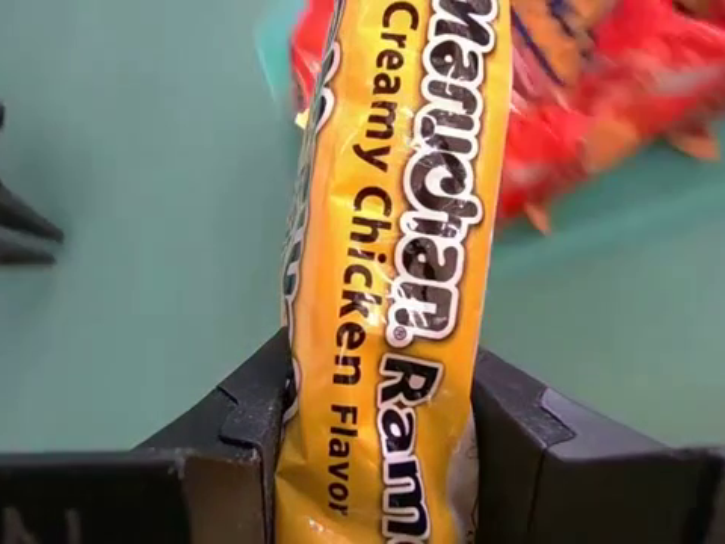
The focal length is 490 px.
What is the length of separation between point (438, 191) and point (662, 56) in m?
0.22

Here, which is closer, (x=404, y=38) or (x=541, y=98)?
(x=404, y=38)

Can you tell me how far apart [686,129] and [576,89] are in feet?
0.24

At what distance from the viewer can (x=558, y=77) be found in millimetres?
254

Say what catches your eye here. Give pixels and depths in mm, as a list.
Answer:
- yellow packet (402, 259): 69 mm

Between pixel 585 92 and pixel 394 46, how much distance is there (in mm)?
206

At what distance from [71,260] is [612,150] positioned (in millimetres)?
378

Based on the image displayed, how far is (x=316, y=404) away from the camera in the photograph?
2.70 inches

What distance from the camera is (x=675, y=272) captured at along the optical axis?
0.884ft

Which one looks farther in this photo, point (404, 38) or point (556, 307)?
point (556, 307)

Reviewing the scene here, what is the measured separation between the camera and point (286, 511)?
0.228 ft

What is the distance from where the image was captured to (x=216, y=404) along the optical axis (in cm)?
6.9

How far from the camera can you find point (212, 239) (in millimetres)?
344

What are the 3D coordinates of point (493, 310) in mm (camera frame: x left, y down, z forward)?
(-75, 22, 289)

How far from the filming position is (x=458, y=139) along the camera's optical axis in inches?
2.87

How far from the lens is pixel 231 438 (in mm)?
60

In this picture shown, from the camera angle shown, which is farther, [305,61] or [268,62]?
[268,62]

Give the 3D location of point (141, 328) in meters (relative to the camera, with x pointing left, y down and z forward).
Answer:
(0.160, 0.041, 0.345)
